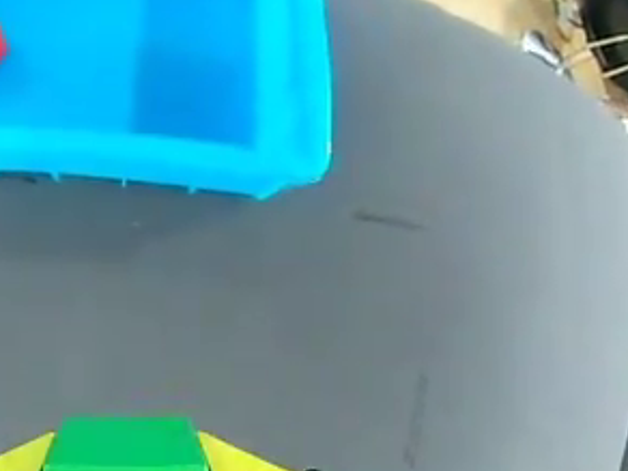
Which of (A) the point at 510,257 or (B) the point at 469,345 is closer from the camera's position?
(B) the point at 469,345

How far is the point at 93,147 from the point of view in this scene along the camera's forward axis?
0.147 m

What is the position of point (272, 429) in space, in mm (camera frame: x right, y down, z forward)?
(-18, 104, 232)

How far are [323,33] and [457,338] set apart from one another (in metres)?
0.203

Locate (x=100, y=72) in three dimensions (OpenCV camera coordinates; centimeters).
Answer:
(-10.7, -9.1, 21.4)

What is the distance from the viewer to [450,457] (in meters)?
0.284

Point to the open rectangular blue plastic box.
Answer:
(59,164)

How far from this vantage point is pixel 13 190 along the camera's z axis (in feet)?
0.627

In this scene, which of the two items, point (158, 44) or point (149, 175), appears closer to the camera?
point (149, 175)

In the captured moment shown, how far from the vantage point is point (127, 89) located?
21.9 cm

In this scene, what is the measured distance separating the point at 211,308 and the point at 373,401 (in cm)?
11.4

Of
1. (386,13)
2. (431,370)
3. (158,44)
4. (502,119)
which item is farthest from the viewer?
(502,119)

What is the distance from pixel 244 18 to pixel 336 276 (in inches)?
6.30

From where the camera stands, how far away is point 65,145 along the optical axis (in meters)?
0.143

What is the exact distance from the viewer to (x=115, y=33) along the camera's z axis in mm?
220

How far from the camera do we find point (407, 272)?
279 mm

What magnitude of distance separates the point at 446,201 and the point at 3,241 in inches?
10.54

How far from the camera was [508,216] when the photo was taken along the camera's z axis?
32.6 centimetres
